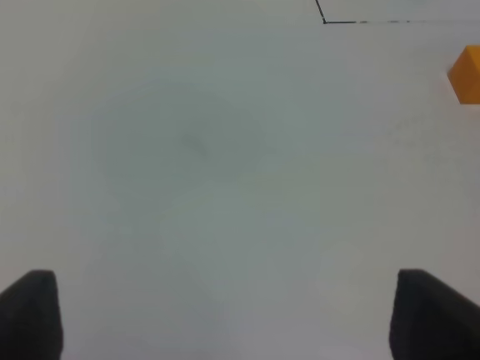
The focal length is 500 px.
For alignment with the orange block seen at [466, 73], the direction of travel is right.
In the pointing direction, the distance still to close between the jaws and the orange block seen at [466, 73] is 37 cm.
